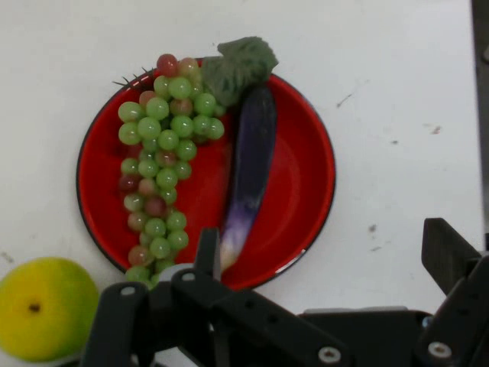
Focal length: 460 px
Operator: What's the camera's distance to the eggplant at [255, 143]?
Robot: 43.3 cm.
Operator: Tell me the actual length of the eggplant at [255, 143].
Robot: 17.2 cm.
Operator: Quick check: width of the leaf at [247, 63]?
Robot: 5.2 cm.
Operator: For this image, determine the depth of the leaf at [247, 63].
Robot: 45.3 cm.
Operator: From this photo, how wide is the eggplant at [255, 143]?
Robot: 3.2 cm.
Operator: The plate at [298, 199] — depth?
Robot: 46.1 cm.
